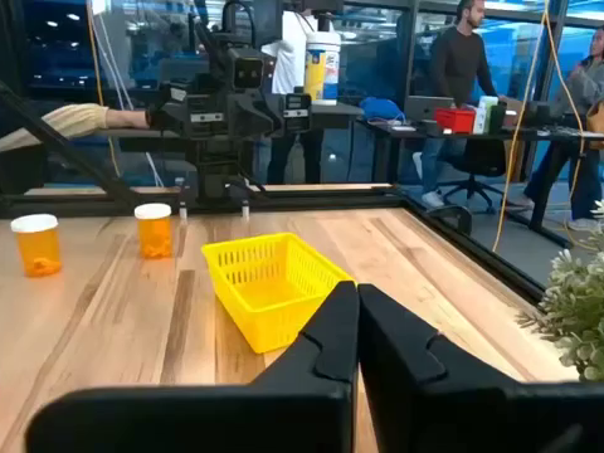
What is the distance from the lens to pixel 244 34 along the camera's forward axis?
2.118 feet

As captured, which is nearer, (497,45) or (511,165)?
(511,165)

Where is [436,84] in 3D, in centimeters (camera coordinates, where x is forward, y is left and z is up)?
(292.1, -97.7, 102.9)

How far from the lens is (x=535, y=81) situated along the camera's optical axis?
336.7cm

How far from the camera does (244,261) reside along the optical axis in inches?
18.94

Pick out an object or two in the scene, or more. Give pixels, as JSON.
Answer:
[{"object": "table", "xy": [329, 249]}]

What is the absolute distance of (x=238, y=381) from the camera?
34.3 cm

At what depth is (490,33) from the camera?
3352 mm

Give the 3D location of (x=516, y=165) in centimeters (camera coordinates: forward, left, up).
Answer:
(322.6, -174.8, 49.7)

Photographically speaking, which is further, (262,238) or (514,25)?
(514,25)

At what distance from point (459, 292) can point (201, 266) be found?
329mm

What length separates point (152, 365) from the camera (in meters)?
0.362

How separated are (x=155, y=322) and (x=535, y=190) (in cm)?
339.4

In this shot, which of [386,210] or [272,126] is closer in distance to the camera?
[272,126]

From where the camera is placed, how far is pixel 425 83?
3.031 m

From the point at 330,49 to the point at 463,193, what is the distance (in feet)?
8.295

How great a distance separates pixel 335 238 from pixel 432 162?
2.682 metres

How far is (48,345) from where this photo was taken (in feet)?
1.260
